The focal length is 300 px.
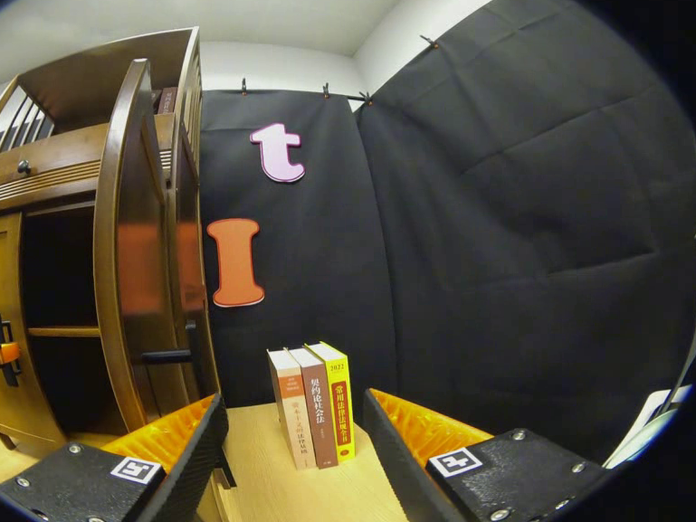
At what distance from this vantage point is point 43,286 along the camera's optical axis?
17.31 inches

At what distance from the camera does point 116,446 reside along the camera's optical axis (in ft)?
0.19

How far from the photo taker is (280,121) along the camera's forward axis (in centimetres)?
111.1

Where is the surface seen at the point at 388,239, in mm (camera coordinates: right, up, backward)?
(171, 100, -1184)

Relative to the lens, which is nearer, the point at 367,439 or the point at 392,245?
the point at 367,439

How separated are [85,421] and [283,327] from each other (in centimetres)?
74.3

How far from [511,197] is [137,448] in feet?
2.90

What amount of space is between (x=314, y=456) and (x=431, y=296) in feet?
2.32

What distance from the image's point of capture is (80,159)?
296 mm

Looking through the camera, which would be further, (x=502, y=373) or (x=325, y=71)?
(x=325, y=71)

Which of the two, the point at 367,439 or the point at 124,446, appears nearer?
the point at 124,446

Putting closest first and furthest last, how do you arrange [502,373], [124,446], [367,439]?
[124,446], [367,439], [502,373]

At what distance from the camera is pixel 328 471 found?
0.45 metres

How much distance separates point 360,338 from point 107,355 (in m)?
1.03

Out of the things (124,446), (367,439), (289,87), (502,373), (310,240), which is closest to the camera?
(124,446)

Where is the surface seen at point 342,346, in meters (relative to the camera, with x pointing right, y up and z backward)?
(-0.011, -0.361, -1.043)

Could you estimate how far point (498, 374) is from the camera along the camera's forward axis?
71.9 centimetres

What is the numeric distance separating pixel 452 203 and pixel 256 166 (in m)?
0.74

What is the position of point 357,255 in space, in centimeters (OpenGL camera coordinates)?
(3.6, 2.4, -112.5)

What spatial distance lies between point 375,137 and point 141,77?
49.54 inches

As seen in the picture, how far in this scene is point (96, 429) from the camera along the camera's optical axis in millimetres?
364

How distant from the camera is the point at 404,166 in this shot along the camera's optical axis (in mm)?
1105

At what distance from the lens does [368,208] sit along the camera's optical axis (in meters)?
1.19
